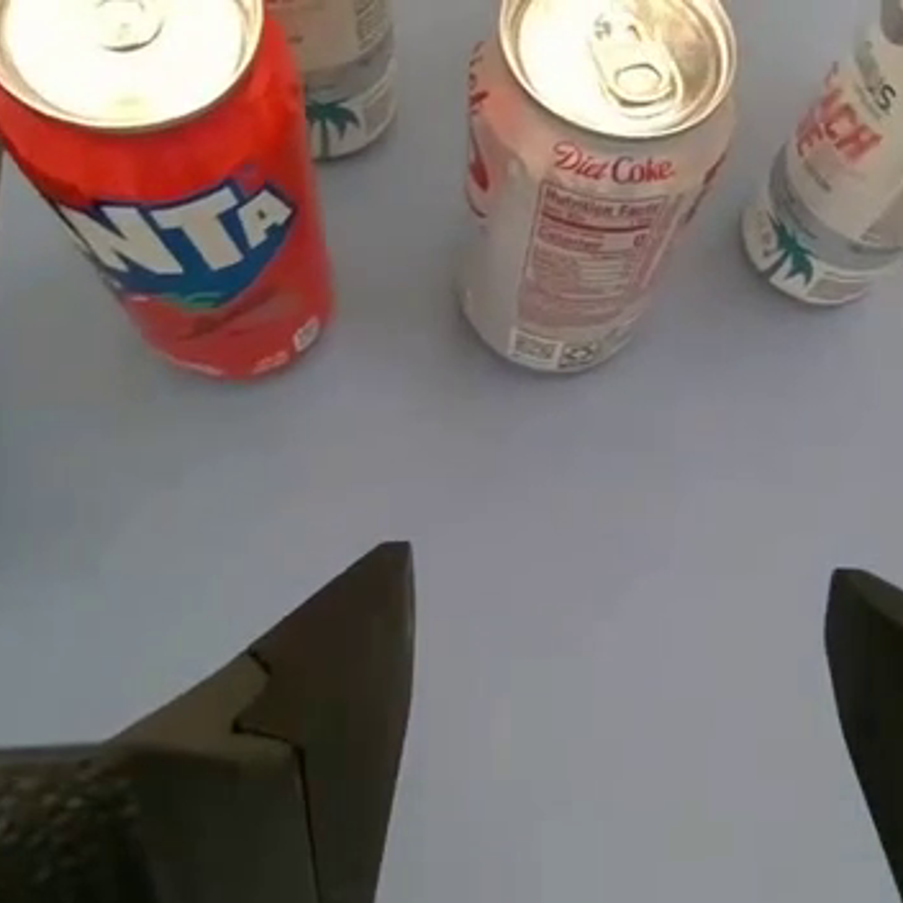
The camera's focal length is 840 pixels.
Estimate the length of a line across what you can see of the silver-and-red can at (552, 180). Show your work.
Actual size ≈ 6.2 cm
Endpoints: (467, 176), (707, 190)
Apparent size = √((707 − 467)² + (190 − 176)²) = 240 px
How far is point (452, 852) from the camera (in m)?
0.246
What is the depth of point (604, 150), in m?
0.183
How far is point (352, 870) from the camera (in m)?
0.077
